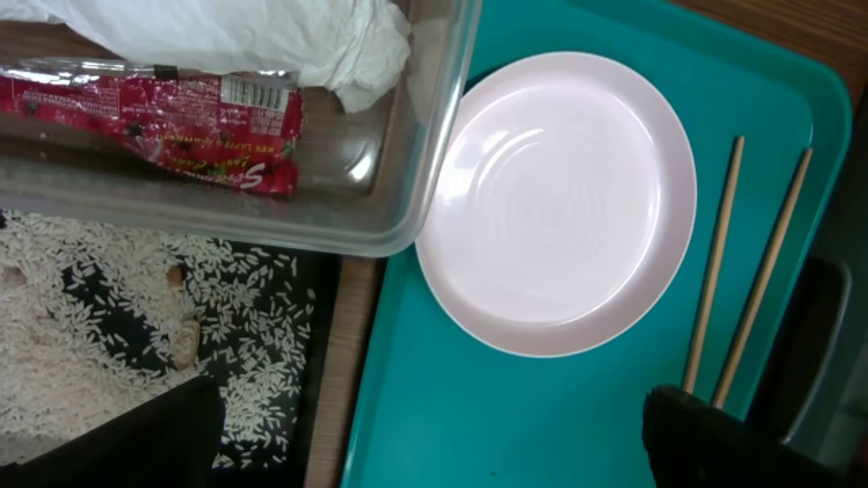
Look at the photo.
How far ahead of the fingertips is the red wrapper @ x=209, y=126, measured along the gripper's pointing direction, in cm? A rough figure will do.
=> approximately 16 cm
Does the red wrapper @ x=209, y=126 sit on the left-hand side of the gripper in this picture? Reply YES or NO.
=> YES
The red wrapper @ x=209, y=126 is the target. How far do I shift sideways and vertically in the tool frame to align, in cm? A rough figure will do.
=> 12 cm to the left; 3 cm up
